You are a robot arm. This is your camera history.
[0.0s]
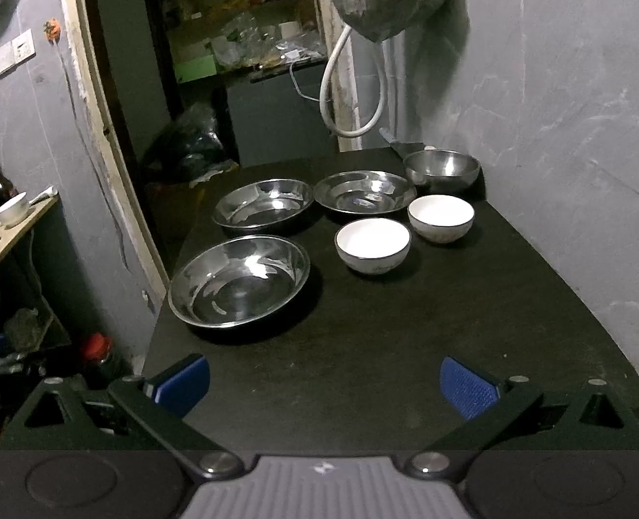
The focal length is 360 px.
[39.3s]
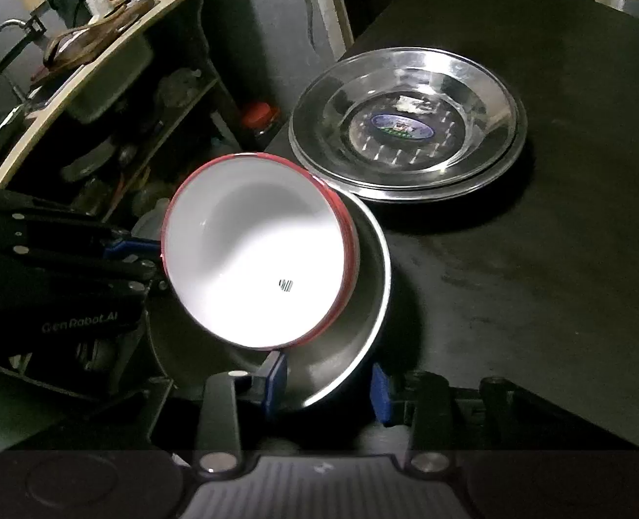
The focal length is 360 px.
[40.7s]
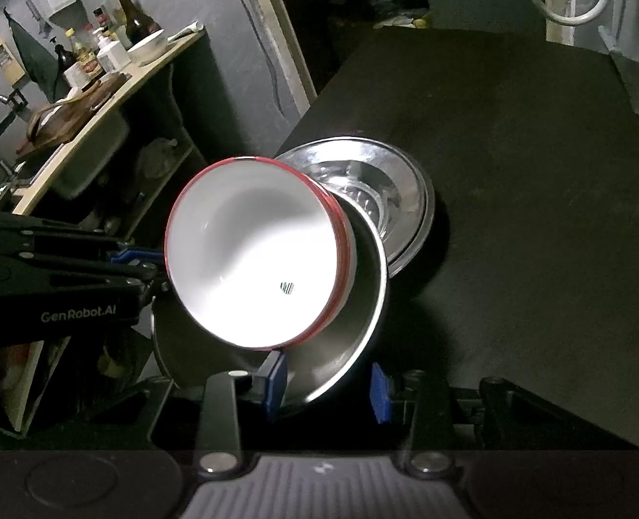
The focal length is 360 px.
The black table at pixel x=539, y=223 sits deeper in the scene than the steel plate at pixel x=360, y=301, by 9.4 centimetres.
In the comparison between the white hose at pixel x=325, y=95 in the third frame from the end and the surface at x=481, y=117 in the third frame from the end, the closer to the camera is the surface at x=481, y=117 in the third frame from the end.
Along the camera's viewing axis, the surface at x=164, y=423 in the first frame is 6.6 centimetres out.
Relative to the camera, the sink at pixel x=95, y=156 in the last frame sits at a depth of 83.8 centimetres.
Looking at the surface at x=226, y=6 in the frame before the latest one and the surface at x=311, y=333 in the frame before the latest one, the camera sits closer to the surface at x=311, y=333 in the frame before the latest one.
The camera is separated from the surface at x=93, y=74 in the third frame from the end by 80.3 centimetres.
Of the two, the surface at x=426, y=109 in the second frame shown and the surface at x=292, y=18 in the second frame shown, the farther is the surface at x=292, y=18 in the second frame shown.
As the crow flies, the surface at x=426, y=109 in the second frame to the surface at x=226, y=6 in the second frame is 104.1 centimetres.
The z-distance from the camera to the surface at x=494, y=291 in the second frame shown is 18.9 centimetres.
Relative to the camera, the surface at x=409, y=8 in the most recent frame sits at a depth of 136.9 centimetres.
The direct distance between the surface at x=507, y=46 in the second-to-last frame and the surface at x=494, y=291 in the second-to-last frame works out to 27.9 centimetres.
